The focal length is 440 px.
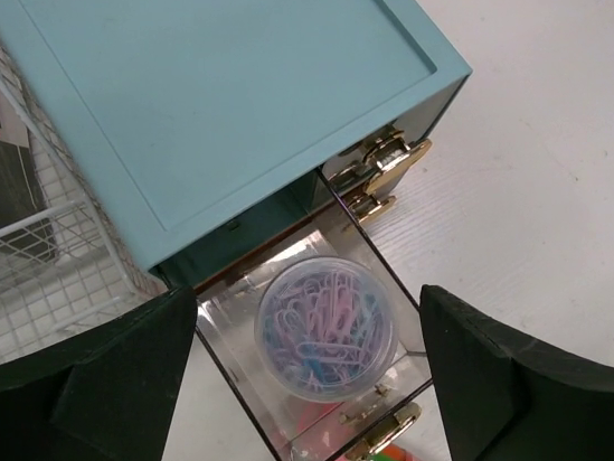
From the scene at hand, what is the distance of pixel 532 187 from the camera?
1.117 feet

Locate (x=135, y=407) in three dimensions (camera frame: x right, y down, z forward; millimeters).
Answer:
(-41, 42, 104)

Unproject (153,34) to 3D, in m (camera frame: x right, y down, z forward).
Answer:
(-0.065, -0.083, 0.190)

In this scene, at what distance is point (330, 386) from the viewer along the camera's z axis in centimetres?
17.2

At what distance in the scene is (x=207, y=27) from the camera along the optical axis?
0.192 metres

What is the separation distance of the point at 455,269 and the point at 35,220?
0.272 m

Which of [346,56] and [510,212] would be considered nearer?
[346,56]

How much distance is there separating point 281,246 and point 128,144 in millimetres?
102

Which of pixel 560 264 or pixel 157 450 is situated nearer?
pixel 157 450

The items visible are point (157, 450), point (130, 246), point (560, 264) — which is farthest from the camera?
point (560, 264)

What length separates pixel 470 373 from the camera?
96 mm

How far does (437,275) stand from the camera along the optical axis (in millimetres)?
318

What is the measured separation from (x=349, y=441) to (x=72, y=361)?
106 millimetres

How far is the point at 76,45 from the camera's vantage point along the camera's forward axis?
0.611ft

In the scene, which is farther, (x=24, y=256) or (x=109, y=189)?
(x=24, y=256)

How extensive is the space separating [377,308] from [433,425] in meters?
0.160

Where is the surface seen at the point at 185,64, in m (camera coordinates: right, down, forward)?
(-0.051, -0.070, 0.187)

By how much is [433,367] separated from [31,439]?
0.335 ft

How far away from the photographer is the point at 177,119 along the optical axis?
0.181 metres

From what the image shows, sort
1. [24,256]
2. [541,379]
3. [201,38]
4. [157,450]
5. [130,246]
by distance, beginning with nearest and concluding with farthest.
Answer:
[541,379] < [157,450] < [130,246] < [201,38] < [24,256]

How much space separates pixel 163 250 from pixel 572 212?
31.5cm

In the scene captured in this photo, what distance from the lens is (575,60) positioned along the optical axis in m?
0.374

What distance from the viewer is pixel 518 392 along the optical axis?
72mm
